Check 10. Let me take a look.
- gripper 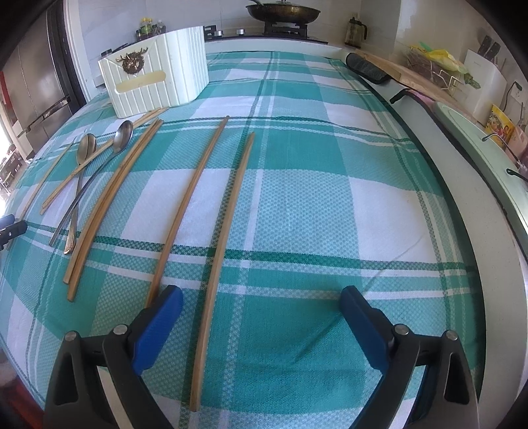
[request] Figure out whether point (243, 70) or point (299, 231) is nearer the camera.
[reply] Point (299, 231).
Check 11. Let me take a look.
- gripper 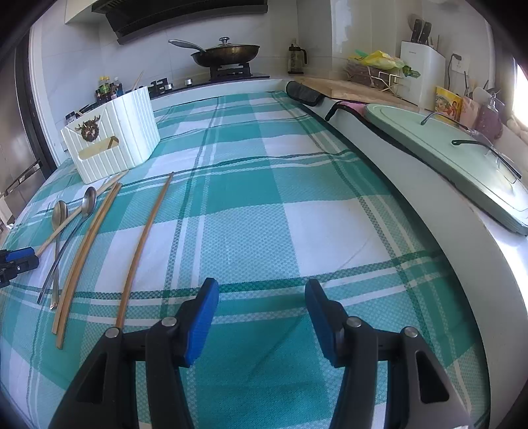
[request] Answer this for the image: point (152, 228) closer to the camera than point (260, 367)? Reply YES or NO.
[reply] NO.
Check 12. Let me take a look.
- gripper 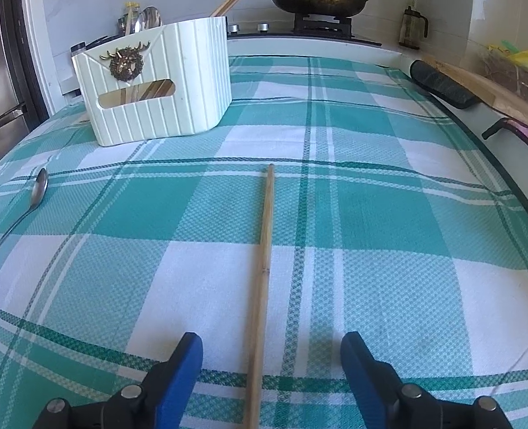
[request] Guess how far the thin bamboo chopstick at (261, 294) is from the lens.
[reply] 13.4 centimeters.
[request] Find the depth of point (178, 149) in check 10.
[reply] 18.6 centimeters.
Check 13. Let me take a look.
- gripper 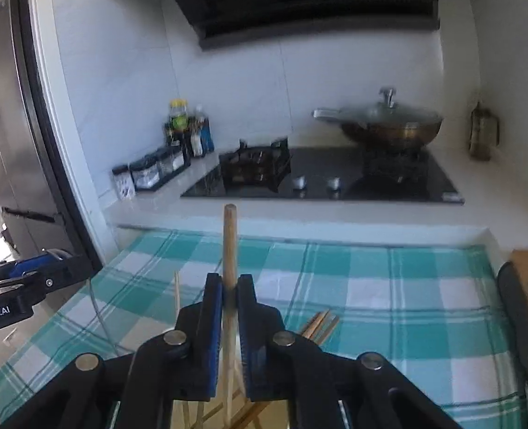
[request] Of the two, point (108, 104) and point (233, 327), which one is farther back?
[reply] Point (108, 104).
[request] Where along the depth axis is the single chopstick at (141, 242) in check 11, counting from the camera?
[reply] 16.5 centimeters.
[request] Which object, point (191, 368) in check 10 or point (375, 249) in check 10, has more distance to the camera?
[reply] Point (375, 249) in check 10.
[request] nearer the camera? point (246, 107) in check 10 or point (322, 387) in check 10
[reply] Point (322, 387) in check 10.
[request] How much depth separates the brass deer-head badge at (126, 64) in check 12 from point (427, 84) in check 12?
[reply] 17.9 centimeters.
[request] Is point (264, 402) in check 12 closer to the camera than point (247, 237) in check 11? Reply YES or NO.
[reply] YES.
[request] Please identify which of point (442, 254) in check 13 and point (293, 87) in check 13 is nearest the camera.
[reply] Point (442, 254) in check 13.
